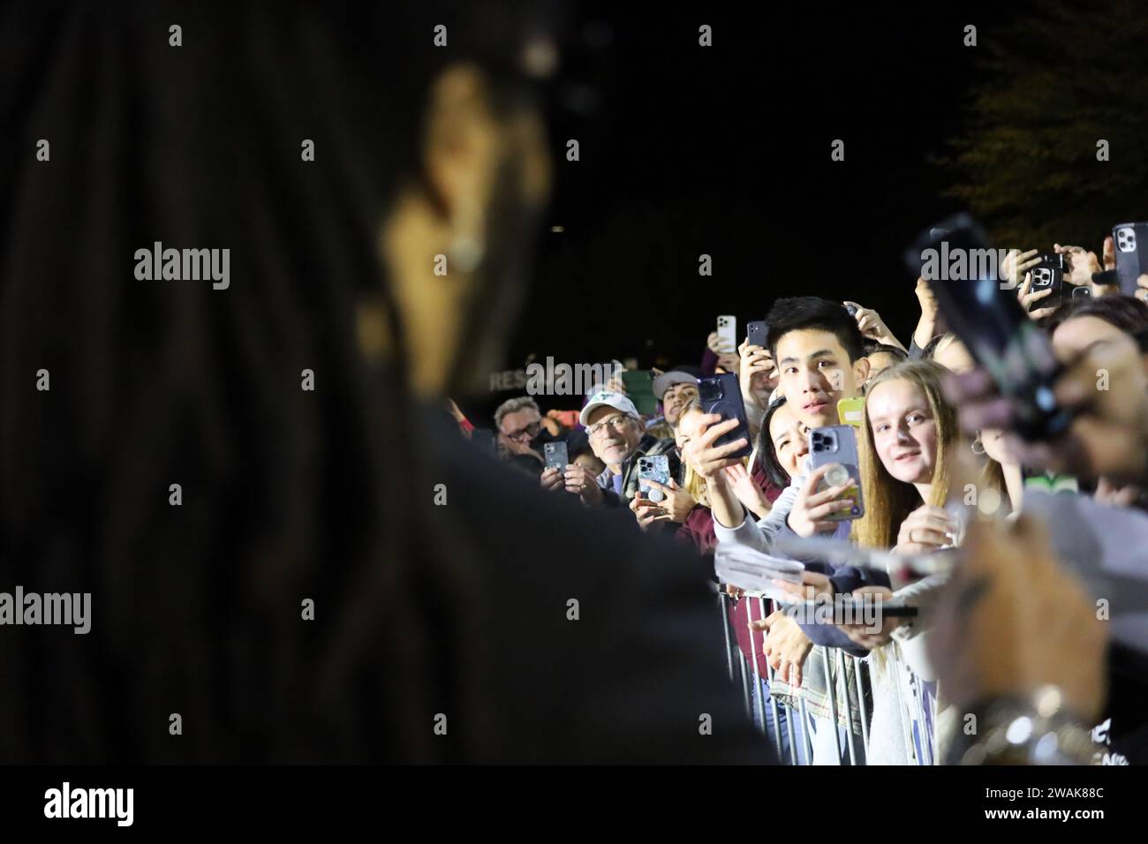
**Question:** Find the true width of the phone held up near x=839, y=464. Tell me briefly.
**Answer:** Roughly 0.3 ft.

**Question:** Can you estimate how long the phone held up near x=839, y=464 is? Tell me briefly.
**Answer:** Approximately 0.6 ft.

**Question:** please estimate depth for the phone held up near x=839, y=464
Tell me briefly.
**Answer:** It's about 12.5 ft away.

